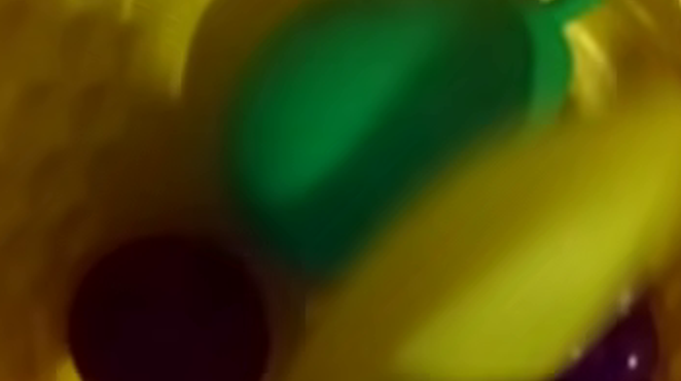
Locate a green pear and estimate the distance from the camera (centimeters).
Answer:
(364,109), 14.0 centimeters

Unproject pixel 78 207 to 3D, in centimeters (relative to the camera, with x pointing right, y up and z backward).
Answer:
(-5.8, -0.3, -15.9)

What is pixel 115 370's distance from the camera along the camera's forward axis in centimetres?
16.8

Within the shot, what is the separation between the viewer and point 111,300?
16.7cm

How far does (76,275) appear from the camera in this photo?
0.545 feet

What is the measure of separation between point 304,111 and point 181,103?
41mm

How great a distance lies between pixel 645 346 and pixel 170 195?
12.2cm

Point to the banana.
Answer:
(501, 265)

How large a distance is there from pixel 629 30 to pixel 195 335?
121mm

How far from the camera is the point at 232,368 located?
17.3cm

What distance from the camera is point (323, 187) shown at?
0.468ft

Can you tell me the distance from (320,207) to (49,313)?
0.226 feet

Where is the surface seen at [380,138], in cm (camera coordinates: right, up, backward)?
(0.7, 1.0, -14.0)

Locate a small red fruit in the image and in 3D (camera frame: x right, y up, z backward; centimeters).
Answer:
(172,333), at (-3.9, -3.3, -16.8)

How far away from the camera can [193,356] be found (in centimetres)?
16.9

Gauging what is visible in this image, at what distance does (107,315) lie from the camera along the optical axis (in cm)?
16.7

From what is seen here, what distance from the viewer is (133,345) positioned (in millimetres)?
167
